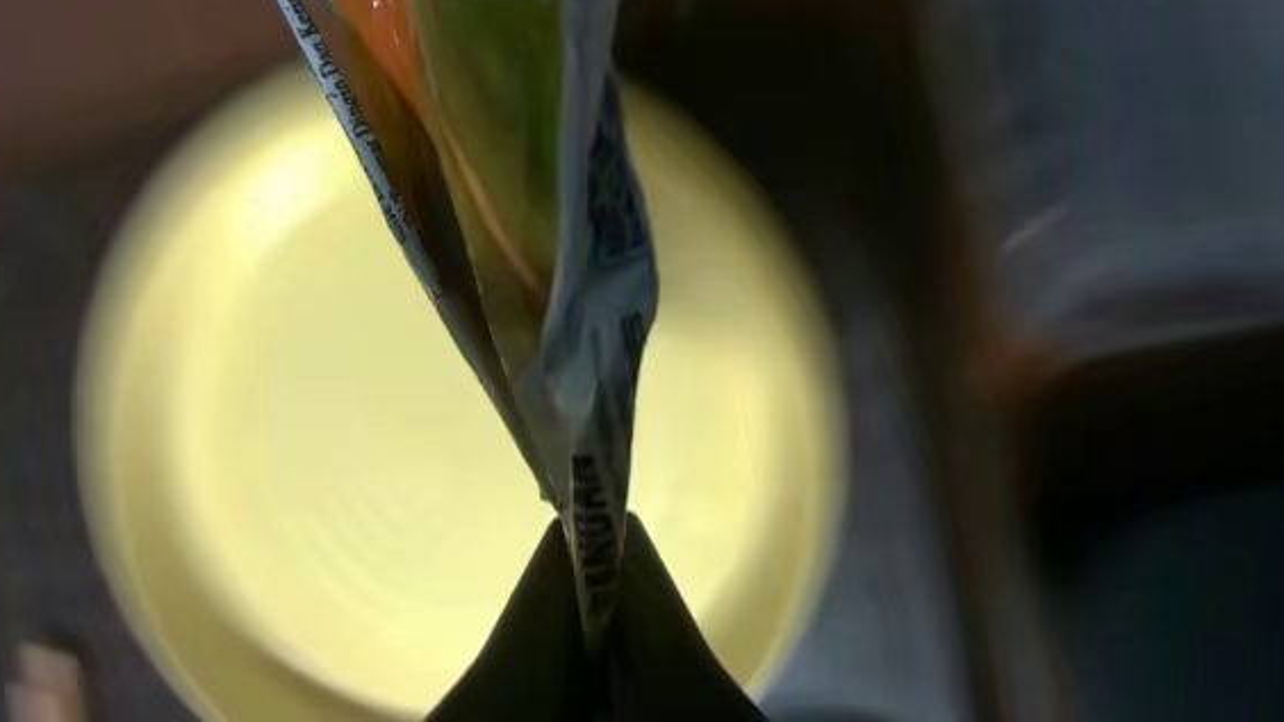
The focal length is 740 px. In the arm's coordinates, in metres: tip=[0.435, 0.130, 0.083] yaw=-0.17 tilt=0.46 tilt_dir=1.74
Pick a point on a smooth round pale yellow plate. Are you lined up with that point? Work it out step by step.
Smooth round pale yellow plate: pixel (272, 474)
Going straight down, the gripper lands at: (641, 451)
Error right in the picture ≈ -0.096 m
Error up in the picture ≈ -0.008 m
Picture right, in the arm's axes = (cos(yaw), sin(yaw)) = (cos(-0.17), sin(-0.17)) = (0.986, -0.169)
Picture up, in the arm's axes = (-sin(yaw), cos(yaw)) = (0.169, 0.986)
Move = error right × picture right + error up × picture up = -0.096 × (0.986, -0.169) + (-0.008) × (0.169, 0.986) = (-0.096, 0.008) m
New position = tip + move = (0.435, 0.130) + (-0.096, 0.008) = (0.339, 0.138) m
Distance to move = √((-0.096)² + 0.008²) = 0.096 m
Lined up (within 0.02 m)? 0.096 ≥ 0.02, so no
